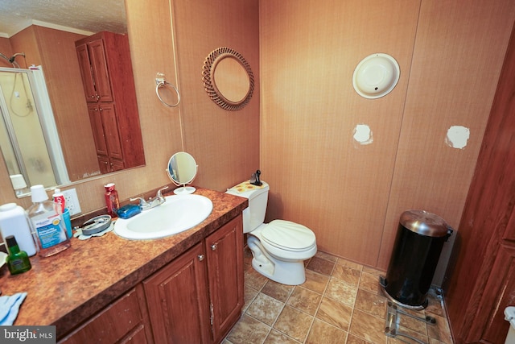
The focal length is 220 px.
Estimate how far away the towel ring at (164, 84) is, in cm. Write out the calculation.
Edge pixels: (155, 78), (179, 103)
Actual span ≈ 20.3 cm
Apparent span = √((179 - 155)² + (103 - 78)²) = 35 px
Depth = focal length × actual span / apparent span = 220 × 20.3 / 35 = 127.6 cm
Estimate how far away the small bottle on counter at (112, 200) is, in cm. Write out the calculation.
Edge pixels: (109, 183), (115, 217)
Actual span ≈ 17.2 cm
Apparent span = √((115 - 109)² + (217 - 183)²) = 35 px
Depth = focal length × actual span / apparent span = 220 × 17.2 / 35 = 108.1 cm
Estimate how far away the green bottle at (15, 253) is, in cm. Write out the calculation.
Edge pixels: (10, 235), (21, 273)
Actual span ≈ 12.9 cm
Apparent span = √((21 - 10)² + (273 - 235)²) = 40 px
Depth = focal length × actual span / apparent span = 220 × 12.9 / 40 = 71.0 cm
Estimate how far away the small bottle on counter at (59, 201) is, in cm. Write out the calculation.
Edge pixels: (55, 188), (63, 212)
Actual span ≈ 10.2 cm
Apparent span = √((63 - 55)² + (212 - 188)²) = 25 px
Depth = focal length × actual span / apparent span = 220 × 10.2 / 25 = 89.8 cm
